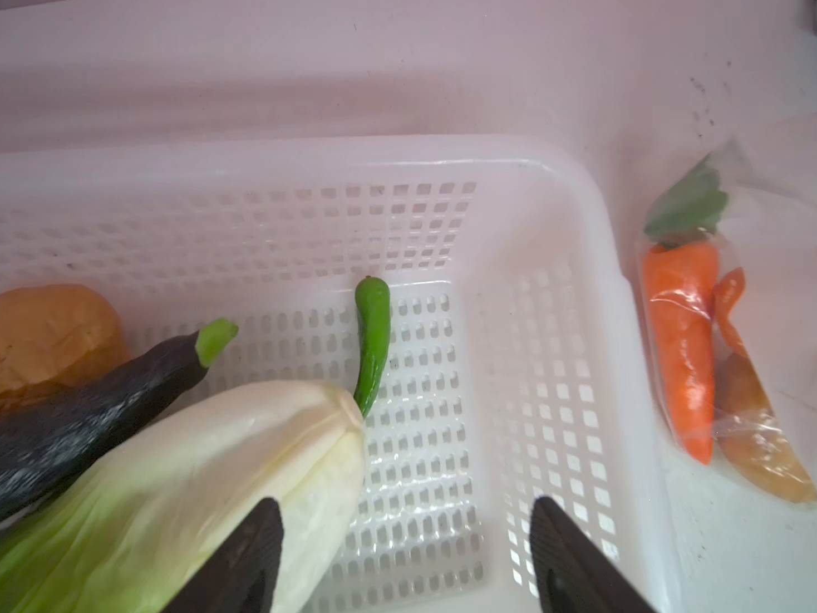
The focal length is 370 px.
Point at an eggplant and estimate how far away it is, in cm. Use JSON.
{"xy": [29, 438], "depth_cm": 14.9}
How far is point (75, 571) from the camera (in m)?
0.131
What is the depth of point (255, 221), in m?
0.170
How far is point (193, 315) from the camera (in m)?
0.223
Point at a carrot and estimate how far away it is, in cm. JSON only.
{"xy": [680, 327], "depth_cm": 24.0}
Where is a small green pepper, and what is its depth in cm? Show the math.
Position in the image: (372, 340)
Edge pixels: (372, 406), (373, 277)
Span in the image = sqrt((373 - 372)**2 + (406 - 277)**2) = 129 px
True span ~ 7.3 cm
Distance from the camera = focal length * true span / span in the image = 370 * 7.3 / 129 = 20.9 cm
